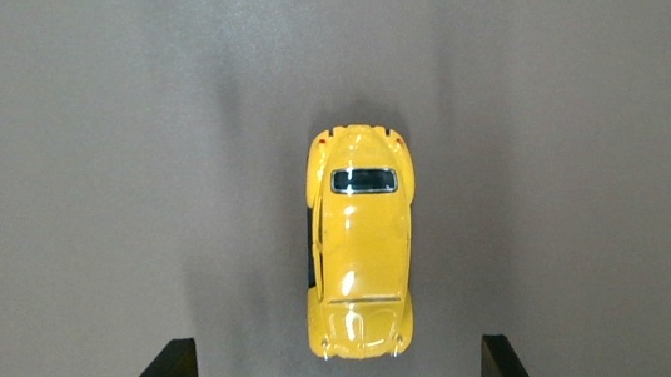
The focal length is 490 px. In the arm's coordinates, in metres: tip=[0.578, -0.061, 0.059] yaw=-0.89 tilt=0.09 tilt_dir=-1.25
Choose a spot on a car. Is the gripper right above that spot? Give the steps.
Car: at (359, 241)
Going straight down, the gripper lands at: (339, 297)
Error right in the image ≈ 0.009 m
Error up in the image ≈ 0.024 m
Image right, in the arm's axes = (cos(yaw), sin(yaw)) = (cos(-0.89), sin(-0.89)) = (0.629, -0.777)
Image up, in the arm's axes = (-sin(yaw), cos(yaw)) = (0.777, 0.629)
Move = error right × image right + error up × image up = 0.009 × (0.629, -0.777) + 0.024 × (0.777, 0.629) = (0.024, 0.008) m
New position = tip + move = (0.578, -0.061) + (0.024, 0.008) = (0.602, -0.053) m
Length of the move = √(0.024² + 0.008²) = 0.025 m
Lined up (within 0.02 m)? 0.025 ≥ 0.02, so no
